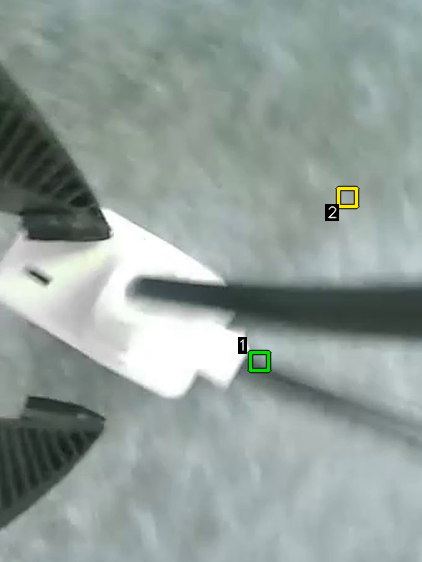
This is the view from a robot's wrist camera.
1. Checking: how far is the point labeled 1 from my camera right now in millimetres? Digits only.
136
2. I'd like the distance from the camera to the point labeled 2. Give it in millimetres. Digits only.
129
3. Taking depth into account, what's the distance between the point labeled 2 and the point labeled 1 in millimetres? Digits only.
44
